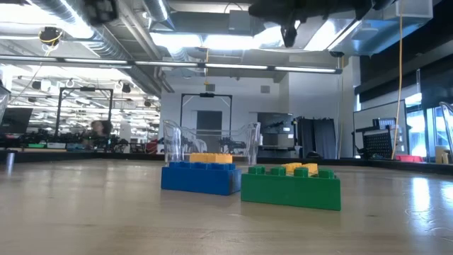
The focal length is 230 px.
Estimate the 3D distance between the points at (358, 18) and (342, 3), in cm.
5.0
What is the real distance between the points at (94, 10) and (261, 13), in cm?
29.0
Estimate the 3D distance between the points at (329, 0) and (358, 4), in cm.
6.3
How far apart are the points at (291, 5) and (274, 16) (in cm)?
3.5
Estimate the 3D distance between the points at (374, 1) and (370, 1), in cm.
1.4
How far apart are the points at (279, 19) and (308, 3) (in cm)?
5.4
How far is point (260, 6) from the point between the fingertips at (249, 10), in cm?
2.3
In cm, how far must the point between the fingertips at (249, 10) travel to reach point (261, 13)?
2.4
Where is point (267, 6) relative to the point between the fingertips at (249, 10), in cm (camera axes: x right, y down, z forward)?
3.1, 0.1, -1.7
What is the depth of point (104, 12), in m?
0.393
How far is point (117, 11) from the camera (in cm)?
40.6
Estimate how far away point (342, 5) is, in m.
0.416
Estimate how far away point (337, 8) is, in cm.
42.2
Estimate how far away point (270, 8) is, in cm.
41.4
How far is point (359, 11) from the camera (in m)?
0.428
